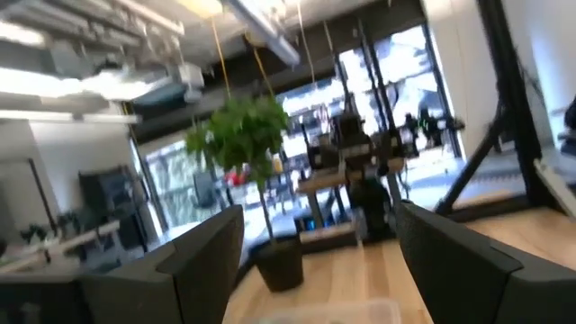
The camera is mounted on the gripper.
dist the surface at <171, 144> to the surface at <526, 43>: 16.9 ft
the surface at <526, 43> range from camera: 11.0 ft
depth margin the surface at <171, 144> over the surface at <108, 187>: 2.5 ft
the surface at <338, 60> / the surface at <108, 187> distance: 12.6 ft
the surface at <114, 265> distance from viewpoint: 11.0 ft
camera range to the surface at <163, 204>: 16.1 ft
